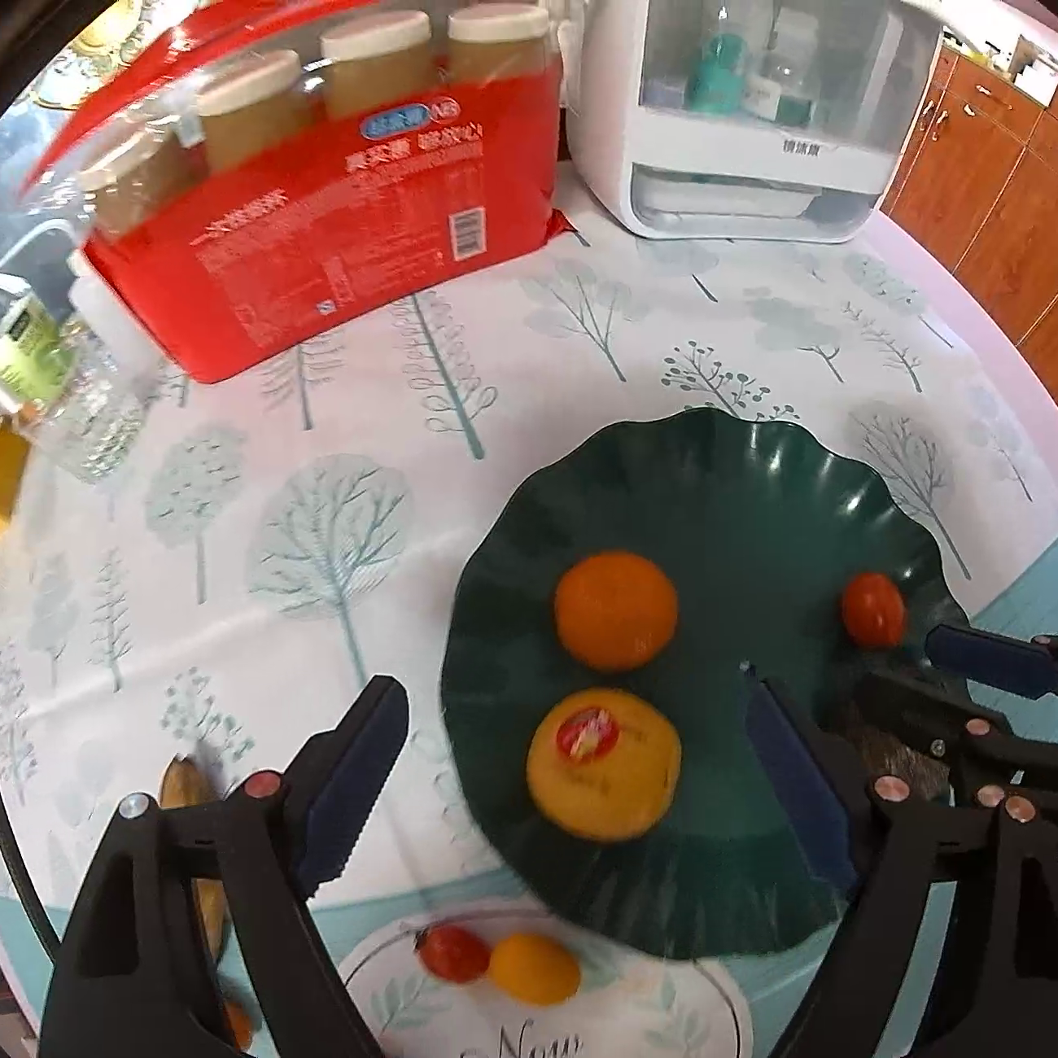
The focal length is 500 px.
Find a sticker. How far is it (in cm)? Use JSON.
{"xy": [588, 734], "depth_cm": 14.8}
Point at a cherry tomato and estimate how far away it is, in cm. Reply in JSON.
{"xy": [454, 953], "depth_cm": 14.3}
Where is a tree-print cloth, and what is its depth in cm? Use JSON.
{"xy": [379, 505], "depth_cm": 23.5}
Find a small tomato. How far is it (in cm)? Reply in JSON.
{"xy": [874, 609], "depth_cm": 18.9}
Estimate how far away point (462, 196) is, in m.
0.236
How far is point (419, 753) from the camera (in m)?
0.193
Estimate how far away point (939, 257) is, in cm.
119.7
